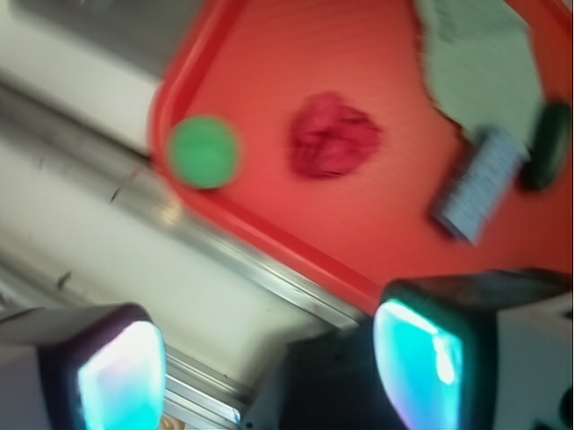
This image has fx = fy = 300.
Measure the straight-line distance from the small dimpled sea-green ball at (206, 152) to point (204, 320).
approximately 12.9cm
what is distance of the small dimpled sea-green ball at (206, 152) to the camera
approximately 19.1cm
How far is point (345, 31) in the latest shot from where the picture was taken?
approximately 21.0cm
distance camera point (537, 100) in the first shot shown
approximately 21.8cm
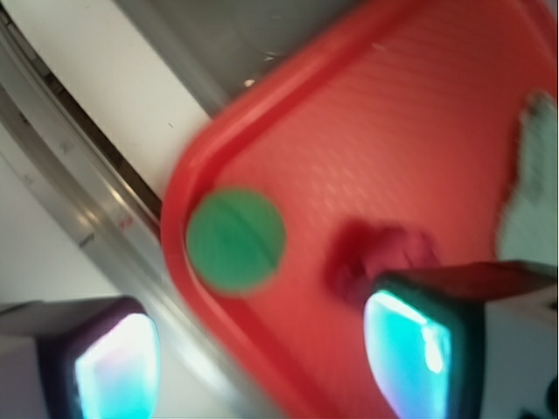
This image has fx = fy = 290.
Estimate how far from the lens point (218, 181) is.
approximately 16.0cm
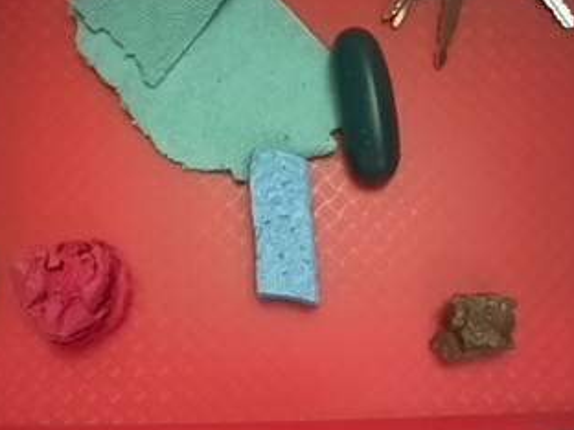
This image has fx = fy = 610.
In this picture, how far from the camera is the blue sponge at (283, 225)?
approximately 30.1cm
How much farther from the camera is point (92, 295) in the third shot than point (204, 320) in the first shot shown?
6.1cm
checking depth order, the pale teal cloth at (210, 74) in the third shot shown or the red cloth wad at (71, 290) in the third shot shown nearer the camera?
the red cloth wad
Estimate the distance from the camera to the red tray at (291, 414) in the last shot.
approximately 29.7cm
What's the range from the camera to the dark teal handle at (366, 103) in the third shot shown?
approximately 31.4cm
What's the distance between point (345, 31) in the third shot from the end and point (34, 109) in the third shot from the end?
approximately 24.3cm
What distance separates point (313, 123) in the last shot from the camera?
approximately 33.1cm
